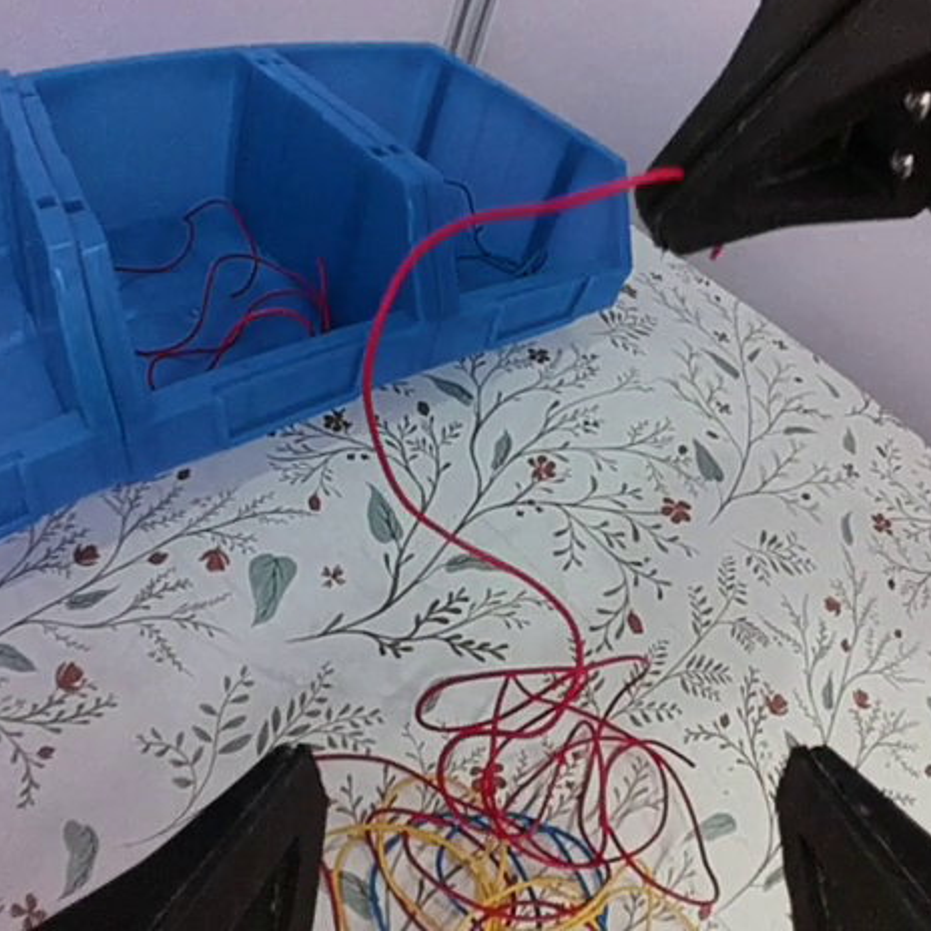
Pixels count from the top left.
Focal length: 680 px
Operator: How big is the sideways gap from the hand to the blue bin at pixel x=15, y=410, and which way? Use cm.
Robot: 24.9 centimeters to the left
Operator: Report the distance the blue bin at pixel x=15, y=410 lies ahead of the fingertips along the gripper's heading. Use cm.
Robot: 16.9 centimeters
